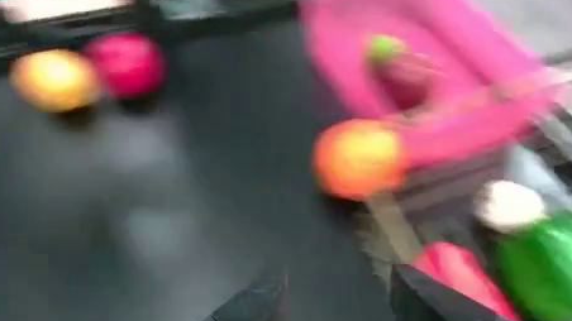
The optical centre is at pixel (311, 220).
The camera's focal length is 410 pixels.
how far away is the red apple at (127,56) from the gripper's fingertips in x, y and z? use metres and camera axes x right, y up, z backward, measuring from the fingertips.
-0.209, 0.193, -0.339
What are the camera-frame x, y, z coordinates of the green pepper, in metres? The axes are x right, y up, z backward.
0.178, -0.030, -0.288
